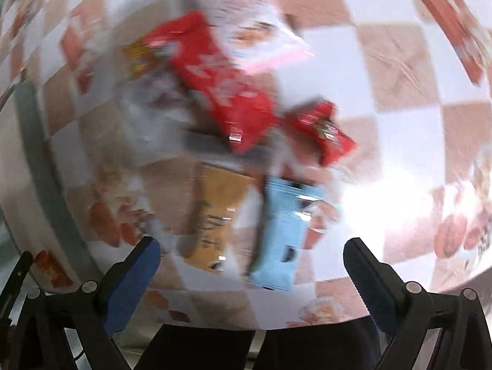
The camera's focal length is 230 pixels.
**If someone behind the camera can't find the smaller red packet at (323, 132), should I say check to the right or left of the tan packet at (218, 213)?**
right

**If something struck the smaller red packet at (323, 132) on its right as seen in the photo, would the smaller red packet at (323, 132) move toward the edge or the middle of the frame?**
the middle

